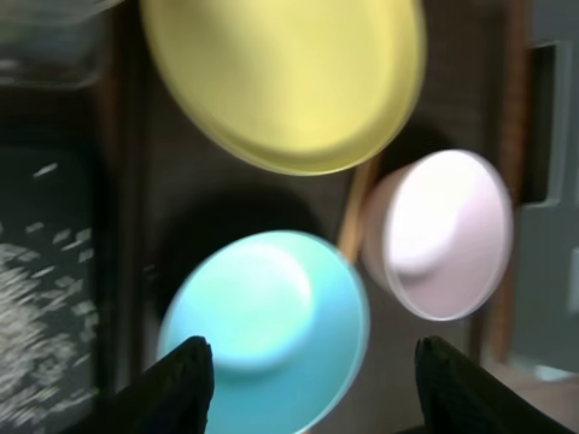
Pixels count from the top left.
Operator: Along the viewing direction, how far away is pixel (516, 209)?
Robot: 36.9 centimetres
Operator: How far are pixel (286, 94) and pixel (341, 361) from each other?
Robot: 17.5 centimetres
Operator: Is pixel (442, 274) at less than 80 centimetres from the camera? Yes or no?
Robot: Yes
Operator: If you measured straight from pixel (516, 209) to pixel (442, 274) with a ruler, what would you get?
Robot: 12.4 centimetres
